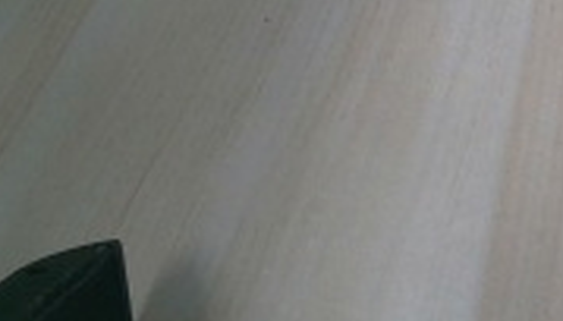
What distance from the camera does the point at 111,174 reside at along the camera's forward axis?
0.122m

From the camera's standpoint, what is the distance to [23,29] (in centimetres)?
14.3

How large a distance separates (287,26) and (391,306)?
2.36 inches

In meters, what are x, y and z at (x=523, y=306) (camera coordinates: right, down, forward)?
(0.037, 0.023, 0.100)

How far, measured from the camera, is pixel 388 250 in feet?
0.355

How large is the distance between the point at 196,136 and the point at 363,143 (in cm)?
2.9

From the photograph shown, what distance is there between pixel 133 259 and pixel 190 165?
0.019 meters

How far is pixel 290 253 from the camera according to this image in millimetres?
110

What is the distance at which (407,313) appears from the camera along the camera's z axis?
10.2cm

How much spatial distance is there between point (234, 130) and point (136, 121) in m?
0.018

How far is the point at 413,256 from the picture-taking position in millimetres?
107

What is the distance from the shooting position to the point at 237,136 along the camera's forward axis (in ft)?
0.406

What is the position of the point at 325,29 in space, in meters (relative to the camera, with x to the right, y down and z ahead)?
(0.009, -0.025, 0.134)

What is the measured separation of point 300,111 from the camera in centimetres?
12.5

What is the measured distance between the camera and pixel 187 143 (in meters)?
0.124

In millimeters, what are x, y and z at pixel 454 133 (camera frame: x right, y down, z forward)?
(31, -5, 118)

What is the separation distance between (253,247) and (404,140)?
0.105 feet

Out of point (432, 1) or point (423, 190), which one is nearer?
point (423, 190)

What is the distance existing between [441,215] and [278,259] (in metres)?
0.028
